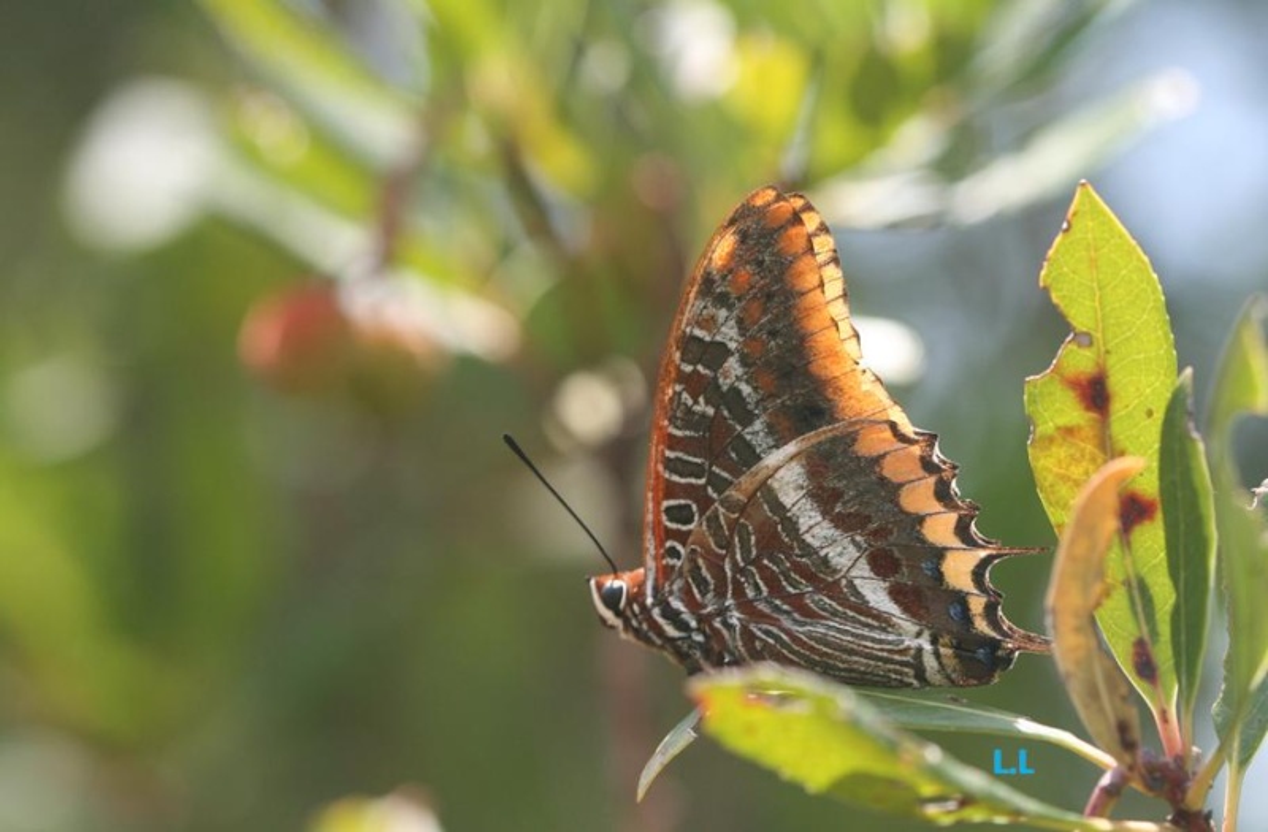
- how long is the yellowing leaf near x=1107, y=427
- ~55 mm
